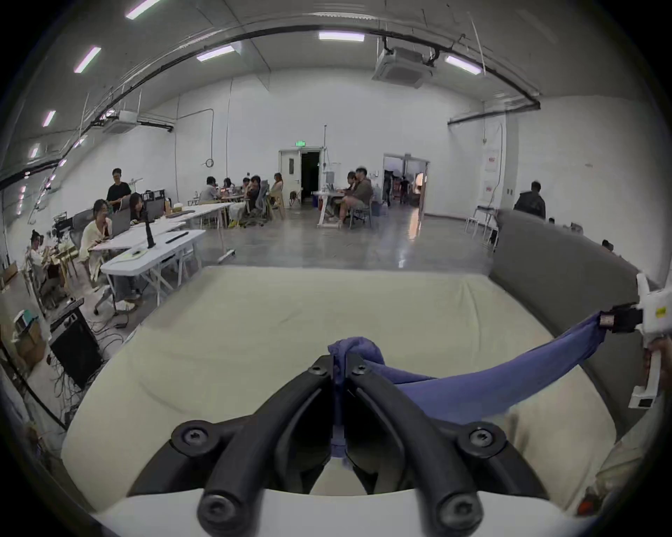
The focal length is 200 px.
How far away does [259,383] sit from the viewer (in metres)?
0.482

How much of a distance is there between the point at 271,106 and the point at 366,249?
240.68 inches

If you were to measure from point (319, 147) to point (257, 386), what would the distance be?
6.849 metres

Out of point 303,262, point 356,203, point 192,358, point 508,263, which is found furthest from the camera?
point 356,203

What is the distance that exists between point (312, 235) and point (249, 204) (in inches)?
64.96

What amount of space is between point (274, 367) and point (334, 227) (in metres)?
3.969

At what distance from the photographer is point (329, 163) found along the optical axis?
602.2 cm

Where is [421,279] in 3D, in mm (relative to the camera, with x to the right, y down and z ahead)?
(512, 60, 1124)

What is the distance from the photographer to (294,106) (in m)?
5.103

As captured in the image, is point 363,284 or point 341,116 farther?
point 341,116

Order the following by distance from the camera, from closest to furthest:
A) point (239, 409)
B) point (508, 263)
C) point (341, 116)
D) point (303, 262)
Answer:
point (239, 409)
point (508, 263)
point (303, 262)
point (341, 116)

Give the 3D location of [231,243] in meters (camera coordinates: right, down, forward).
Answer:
(-1.842, -0.457, 3.180)

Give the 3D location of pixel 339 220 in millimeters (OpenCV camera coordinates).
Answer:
(65, -1095, 4355)

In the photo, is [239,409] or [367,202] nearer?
[239,409]

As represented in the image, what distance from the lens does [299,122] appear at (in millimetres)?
5362

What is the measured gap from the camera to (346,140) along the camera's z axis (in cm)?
570.1

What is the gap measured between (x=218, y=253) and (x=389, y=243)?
2877 millimetres

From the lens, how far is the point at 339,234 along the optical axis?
387.1 cm

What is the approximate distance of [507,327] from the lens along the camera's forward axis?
685 mm

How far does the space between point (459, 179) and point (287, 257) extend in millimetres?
7167

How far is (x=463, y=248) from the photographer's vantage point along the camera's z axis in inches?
144.03

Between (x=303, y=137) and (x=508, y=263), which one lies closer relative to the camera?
(x=508, y=263)

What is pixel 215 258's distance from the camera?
8.070 feet
